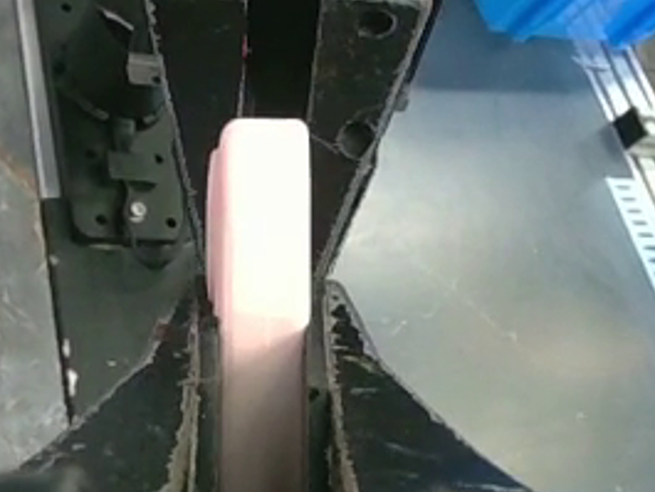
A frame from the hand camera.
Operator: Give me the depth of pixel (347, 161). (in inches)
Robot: Its depth is about 8.6 inches.
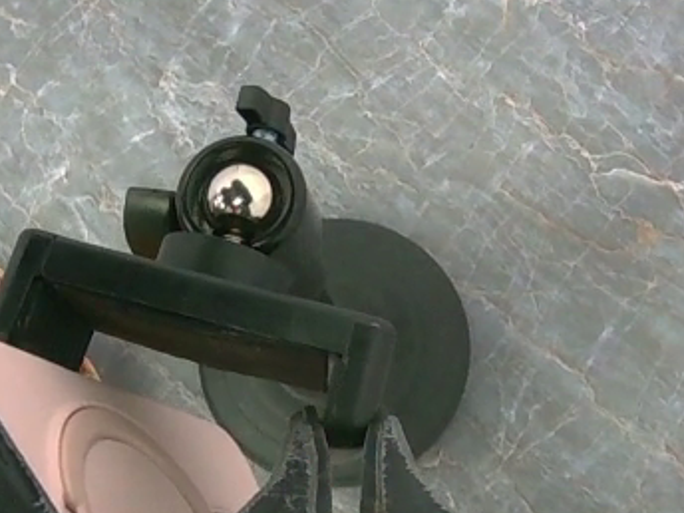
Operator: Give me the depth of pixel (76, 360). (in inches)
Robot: Its depth is about 6.3 inches.
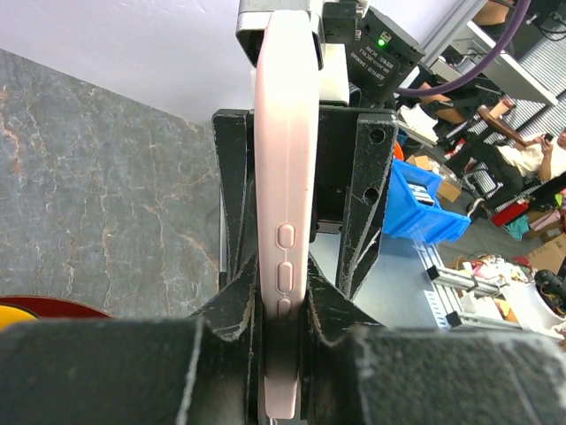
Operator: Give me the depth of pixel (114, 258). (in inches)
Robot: Its depth is about 16.9 inches.
